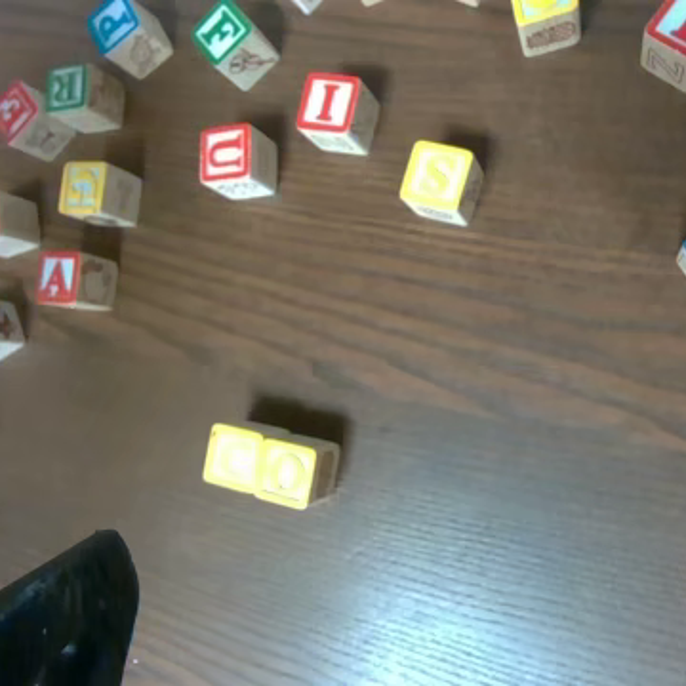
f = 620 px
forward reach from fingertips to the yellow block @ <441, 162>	231 millimeters
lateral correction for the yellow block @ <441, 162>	right: 4 millimeters
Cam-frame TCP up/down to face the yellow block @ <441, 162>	up
